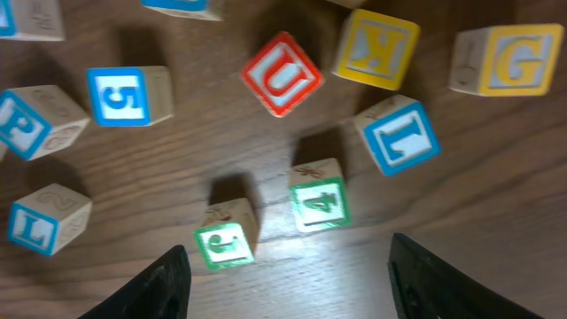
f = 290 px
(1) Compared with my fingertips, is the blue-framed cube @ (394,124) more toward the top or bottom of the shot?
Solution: top
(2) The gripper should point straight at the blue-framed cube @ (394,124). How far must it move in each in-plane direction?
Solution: 2.2 inches right; 1.1 inches up
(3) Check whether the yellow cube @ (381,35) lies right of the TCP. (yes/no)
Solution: yes
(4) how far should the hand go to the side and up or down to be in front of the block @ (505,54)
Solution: 4.0 inches right; 2.4 inches up
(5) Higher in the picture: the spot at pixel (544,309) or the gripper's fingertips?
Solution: the gripper's fingertips
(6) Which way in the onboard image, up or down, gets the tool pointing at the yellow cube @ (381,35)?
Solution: up
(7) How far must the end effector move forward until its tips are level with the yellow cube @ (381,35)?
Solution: 2.7 inches
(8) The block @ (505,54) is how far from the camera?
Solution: 5.1 inches
